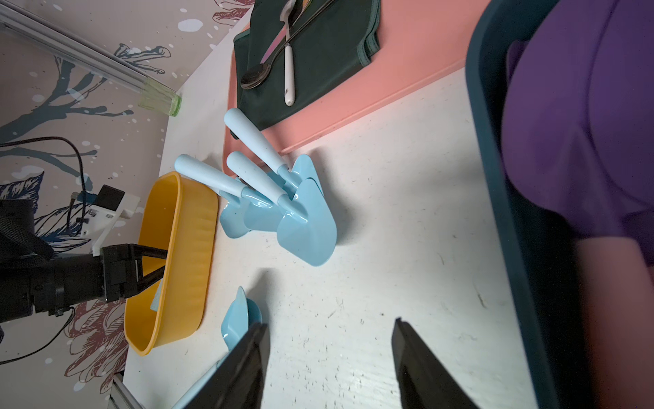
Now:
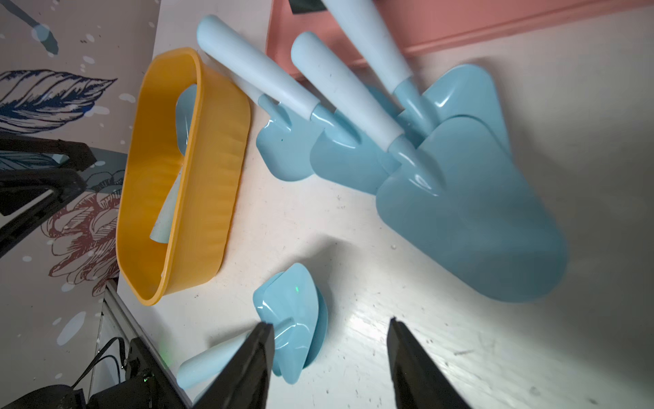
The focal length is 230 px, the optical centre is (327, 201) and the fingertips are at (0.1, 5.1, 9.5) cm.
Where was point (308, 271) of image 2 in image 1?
[243, 292]
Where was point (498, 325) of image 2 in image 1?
[343, 288]
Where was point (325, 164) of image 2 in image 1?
[252, 221]
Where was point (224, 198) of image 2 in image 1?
[201, 262]
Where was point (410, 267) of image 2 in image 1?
[303, 270]
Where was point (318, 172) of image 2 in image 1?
[248, 226]
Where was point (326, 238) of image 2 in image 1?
[262, 270]
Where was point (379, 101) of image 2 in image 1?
[274, 179]
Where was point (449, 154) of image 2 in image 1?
[305, 198]
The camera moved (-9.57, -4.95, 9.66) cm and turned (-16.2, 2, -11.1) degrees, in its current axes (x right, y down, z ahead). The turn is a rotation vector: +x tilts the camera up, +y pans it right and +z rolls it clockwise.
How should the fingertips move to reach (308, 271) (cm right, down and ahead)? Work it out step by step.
Same point in image 1: (243, 292)
Lens distortion: small
Without the rotation = (243, 292) rotated by (16.2, -2, 11.1) degrees = (230, 206)
Shift in x = 230 - 308 = -78 px
Pixels from centre = 230 - 327 = -97 px
Depth = (focal length * move right - pixels from centre * move ahead) / shift = (230 * (-9.57) - (-97) * 9.66) / (-78) = (-2201.1 - (-937.02)) / (-78) = -1264.08 / (-78) = 16.2 cm
Right of the camera ≈ -1.4 cm
Down from the camera ≈ 4.6 cm
Offset = (right, down, depth) - fingertips = (-1.4, 4.6, 16.2) - (0.1, 5.1, 9.5) = (-1.5, -0.5, 6.7) cm
Would the fingertips close on that exact spot? no
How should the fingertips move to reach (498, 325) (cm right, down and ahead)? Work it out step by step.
Same point in image 1: (343, 288)
Lens distortion: small
Without the rotation = (343, 288) rotated by (16.2, -2, 11.1) degrees = (324, 220)
Shift in x = 324 - 498 = -174 px
Pixels from centre = 324 - 327 = -3 px
Depth = (focal length * move right - pixels from centre * move ahead) / shift = (230 * (-9.57) - (-3) * 9.66) / (-174) = (-2201.1 - (-28.98)) / (-174) = -2172.12 / (-174) = 12.5 cm
Right of the camera ≈ 9.3 cm
Down from the camera ≈ 6.3 cm
Offset = (right, down, depth) - fingertips = (9.3, 6.3, 12.5) - (0.1, 5.1, 9.5) = (9.2, 1.2, 3.0) cm
Would the fingertips close on that exact spot? no
